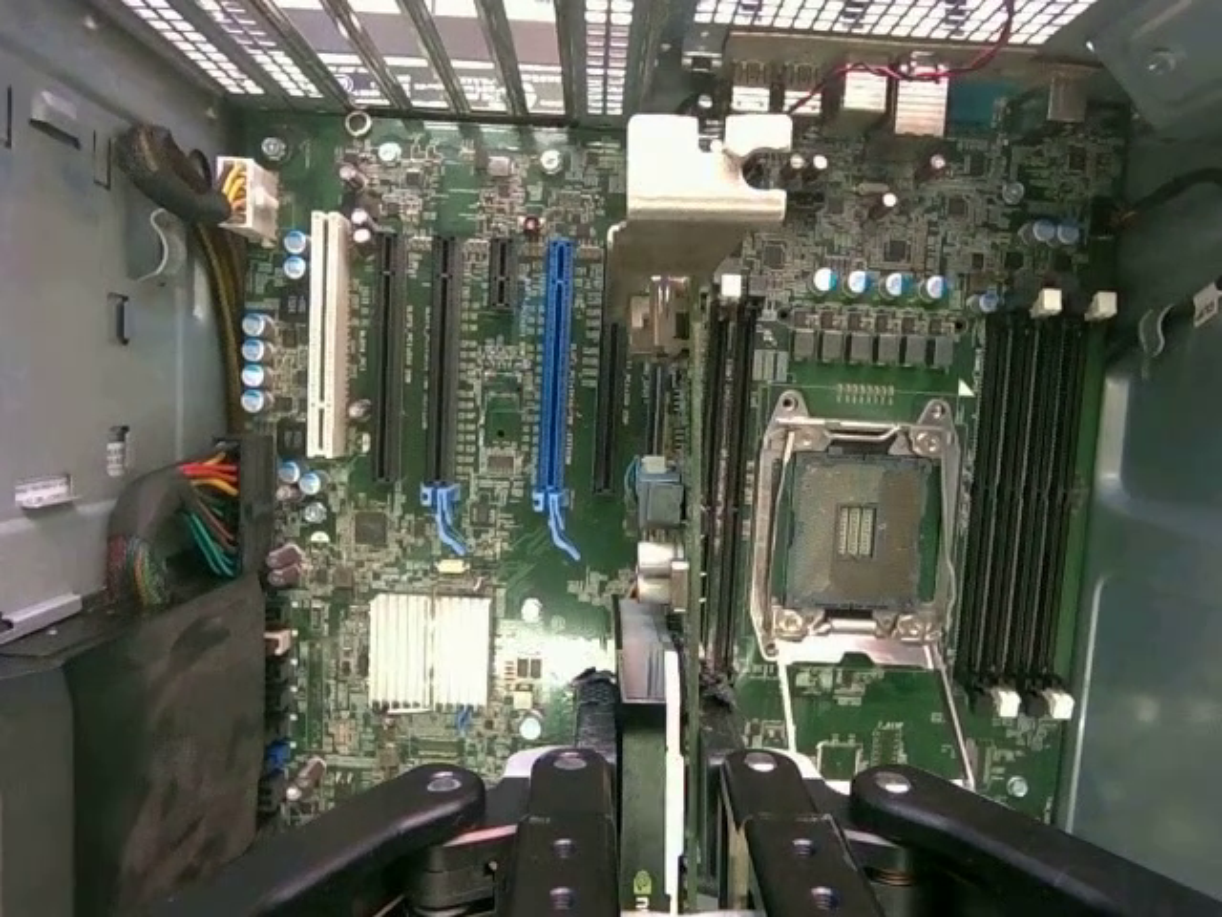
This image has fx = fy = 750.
### Does moving the gpu leftward, as the camera sees it, eat into the gap between it and the empty processor socket?
no

### Rotate the picture 90 degrees clockwise. Does the empty processor socket end up below or above the gpu?
below

### Subtracting the camera distance of the gpu from that of the empty processor socket, is the result negative or positive?
positive

